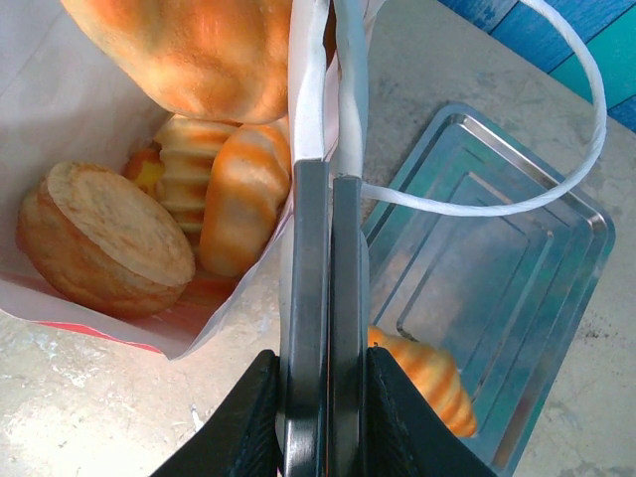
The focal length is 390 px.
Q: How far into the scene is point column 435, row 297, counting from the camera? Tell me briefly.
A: Looks like 0.409 m.
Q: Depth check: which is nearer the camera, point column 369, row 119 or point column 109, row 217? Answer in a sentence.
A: The closer one is point column 109, row 217.
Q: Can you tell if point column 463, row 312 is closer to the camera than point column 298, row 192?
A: no
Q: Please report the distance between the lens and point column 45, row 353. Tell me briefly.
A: About 0.332 m.
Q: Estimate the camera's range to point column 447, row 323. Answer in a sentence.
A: I'd say 0.406 m.
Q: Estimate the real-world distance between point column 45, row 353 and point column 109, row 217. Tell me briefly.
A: Straight line: 0.223 m.
